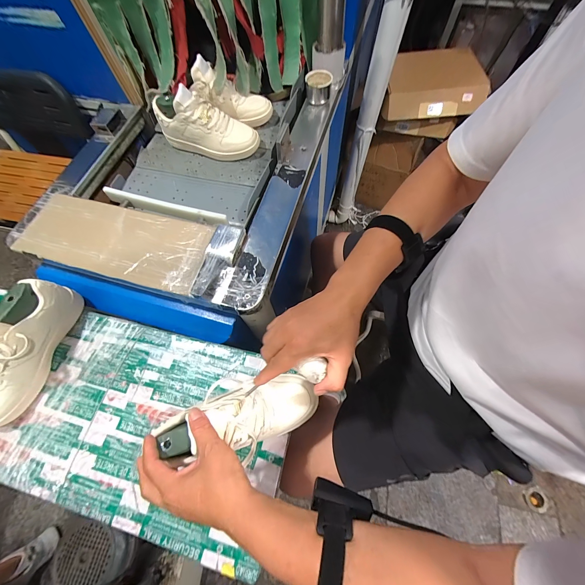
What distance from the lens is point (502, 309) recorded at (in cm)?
24.2

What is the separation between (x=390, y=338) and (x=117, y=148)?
87.1 cm

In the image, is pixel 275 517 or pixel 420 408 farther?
pixel 420 408

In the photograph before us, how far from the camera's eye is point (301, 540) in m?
0.250

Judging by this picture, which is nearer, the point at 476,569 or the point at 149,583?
the point at 476,569

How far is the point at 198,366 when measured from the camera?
50.7 cm

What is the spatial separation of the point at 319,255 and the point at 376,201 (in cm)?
82.2

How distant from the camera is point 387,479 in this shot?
1.497 feet

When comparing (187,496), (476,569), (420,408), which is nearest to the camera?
(476,569)

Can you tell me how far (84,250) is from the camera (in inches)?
21.24

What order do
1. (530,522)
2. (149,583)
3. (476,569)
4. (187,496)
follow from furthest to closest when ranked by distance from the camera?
(530,522)
(149,583)
(187,496)
(476,569)

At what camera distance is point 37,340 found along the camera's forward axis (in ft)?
1.572

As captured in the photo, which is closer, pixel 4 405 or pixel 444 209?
pixel 444 209

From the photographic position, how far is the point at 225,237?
50.9 cm

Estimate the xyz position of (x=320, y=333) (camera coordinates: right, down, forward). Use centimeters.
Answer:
(3.4, 4.9, 31.0)

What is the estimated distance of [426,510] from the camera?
95.7 cm

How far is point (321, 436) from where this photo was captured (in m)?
0.500

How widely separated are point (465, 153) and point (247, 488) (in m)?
0.466

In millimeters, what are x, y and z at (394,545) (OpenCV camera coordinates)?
(95, 235, 239)

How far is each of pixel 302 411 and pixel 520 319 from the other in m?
0.315

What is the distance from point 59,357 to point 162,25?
753mm

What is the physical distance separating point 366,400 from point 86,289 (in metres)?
0.648

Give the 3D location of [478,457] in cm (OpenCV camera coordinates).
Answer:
(27.6, 24.5, 38.2)
